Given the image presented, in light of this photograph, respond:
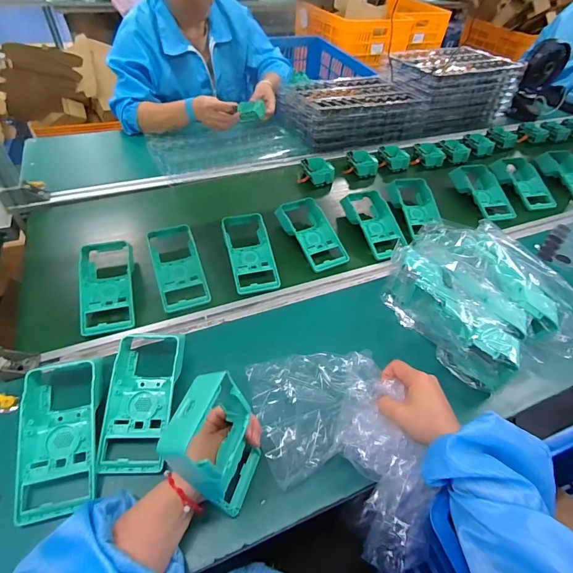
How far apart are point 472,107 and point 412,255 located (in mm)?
852

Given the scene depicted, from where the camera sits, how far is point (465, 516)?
13.70 inches

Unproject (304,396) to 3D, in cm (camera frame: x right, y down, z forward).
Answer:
(2.4, 15.3, 48.7)

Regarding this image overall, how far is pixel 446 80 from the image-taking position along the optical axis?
102.9 cm

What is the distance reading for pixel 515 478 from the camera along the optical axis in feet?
1.126

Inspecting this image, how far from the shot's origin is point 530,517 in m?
0.315

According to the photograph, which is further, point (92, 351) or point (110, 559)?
point (92, 351)

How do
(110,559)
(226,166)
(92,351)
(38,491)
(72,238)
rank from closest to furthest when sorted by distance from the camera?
(110,559)
(38,491)
(92,351)
(72,238)
(226,166)

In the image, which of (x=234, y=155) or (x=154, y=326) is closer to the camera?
(x=154, y=326)

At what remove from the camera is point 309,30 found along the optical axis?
2.109 metres

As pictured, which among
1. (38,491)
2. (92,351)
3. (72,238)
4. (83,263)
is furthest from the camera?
(72,238)

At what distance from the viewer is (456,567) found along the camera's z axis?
0.347 metres

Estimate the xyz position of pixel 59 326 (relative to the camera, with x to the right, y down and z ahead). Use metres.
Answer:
(-0.428, 0.076, 0.662)

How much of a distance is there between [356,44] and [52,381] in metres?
2.199

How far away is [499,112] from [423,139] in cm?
35.3

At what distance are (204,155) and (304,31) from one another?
175.2 cm

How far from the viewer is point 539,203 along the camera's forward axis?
0.871 metres

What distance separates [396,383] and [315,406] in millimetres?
117

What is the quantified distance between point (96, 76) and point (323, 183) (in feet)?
4.681

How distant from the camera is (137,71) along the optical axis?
36.48 inches

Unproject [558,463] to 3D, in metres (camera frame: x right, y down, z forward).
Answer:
(0.575, 0.374, 0.742)

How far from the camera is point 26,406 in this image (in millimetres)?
428
